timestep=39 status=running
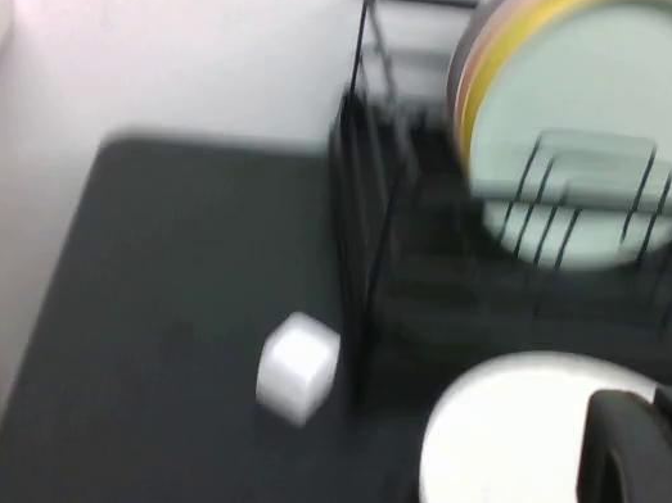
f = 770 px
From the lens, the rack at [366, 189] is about 24 inches away.
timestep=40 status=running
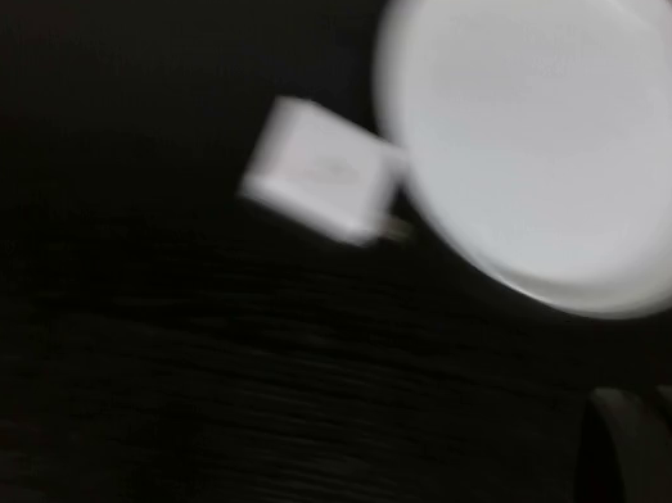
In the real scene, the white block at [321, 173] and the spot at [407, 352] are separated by 4 inches, point to point.
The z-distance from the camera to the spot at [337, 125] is 14 inches.
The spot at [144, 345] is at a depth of 13 inches.
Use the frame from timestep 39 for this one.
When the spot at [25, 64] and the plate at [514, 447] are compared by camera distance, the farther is the spot at [25, 64].
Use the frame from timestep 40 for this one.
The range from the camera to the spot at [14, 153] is 14 inches.
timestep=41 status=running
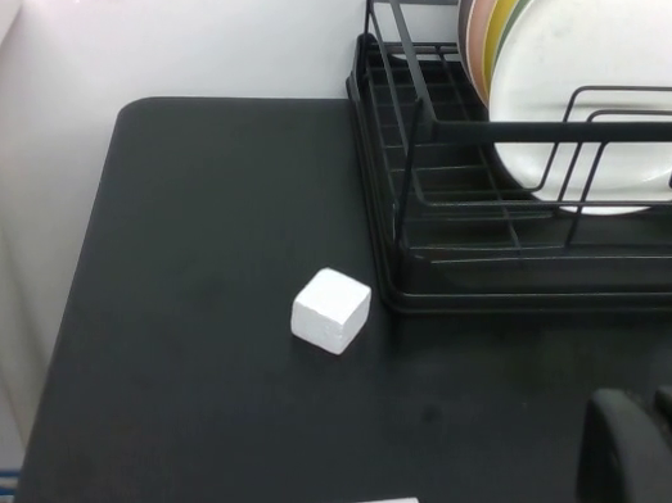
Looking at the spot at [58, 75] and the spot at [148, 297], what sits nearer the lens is the spot at [148, 297].
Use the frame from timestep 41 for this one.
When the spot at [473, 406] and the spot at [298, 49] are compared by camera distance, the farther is the spot at [298, 49].
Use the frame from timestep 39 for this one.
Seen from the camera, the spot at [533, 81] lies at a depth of 21 inches.
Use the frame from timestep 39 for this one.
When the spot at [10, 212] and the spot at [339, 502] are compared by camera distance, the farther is the spot at [10, 212].
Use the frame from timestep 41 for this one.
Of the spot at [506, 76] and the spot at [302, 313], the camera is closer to the spot at [302, 313].
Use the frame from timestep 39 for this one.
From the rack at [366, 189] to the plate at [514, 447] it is 10 inches.
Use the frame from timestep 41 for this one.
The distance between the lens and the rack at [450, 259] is 19 inches.
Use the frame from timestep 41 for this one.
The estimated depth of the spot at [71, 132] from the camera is 29 inches.
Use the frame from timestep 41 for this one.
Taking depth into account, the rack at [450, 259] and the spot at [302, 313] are 4 inches apart.
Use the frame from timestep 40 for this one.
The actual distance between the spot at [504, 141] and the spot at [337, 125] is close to 4 inches.
